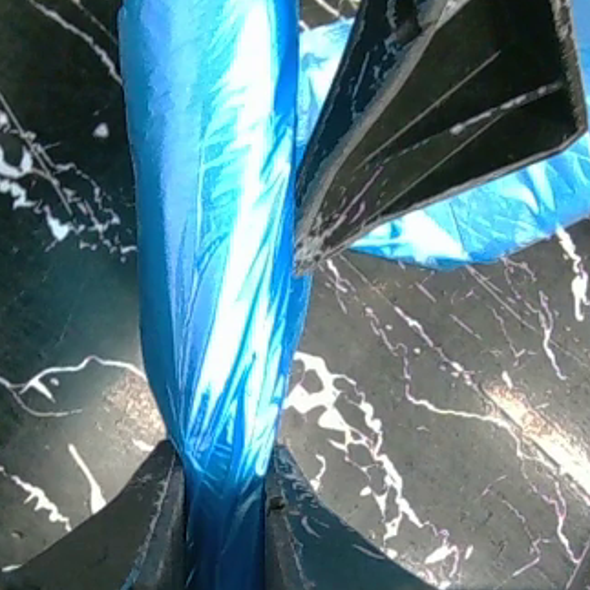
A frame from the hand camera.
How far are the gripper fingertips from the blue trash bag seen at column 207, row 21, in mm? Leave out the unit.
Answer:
83
